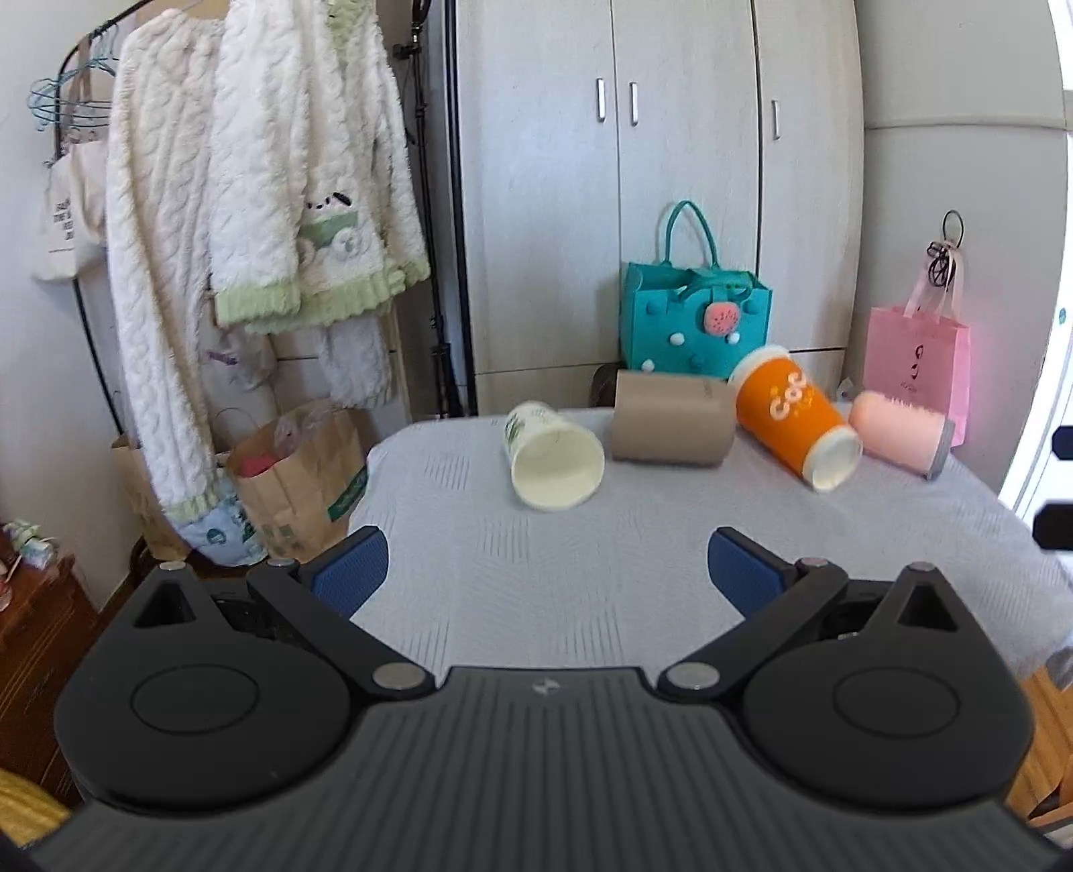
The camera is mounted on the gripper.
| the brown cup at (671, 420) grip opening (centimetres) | 10.5 |
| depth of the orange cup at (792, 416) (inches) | 15.6 |
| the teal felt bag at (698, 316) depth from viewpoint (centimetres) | 92.9 |
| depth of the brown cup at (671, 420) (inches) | 15.8 |
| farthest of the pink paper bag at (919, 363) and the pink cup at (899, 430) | pink paper bag |
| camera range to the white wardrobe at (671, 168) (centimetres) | 98.0 |
